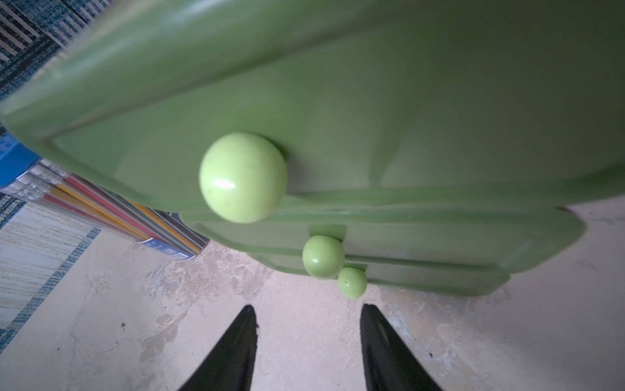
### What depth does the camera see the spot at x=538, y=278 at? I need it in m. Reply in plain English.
Around 0.175 metres.

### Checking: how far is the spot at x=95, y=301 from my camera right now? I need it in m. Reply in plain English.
Close to 0.360 metres.

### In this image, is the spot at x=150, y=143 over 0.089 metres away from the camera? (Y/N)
N

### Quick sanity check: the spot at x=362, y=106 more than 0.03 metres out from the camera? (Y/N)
Y

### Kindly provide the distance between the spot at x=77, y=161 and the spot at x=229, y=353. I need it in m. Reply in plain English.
My estimate is 0.087 metres.

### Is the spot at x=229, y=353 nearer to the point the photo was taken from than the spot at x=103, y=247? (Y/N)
Y

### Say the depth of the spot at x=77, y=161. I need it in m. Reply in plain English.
0.083 metres from the camera.

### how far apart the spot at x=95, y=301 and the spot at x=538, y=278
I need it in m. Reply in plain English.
Roughly 0.574 metres.

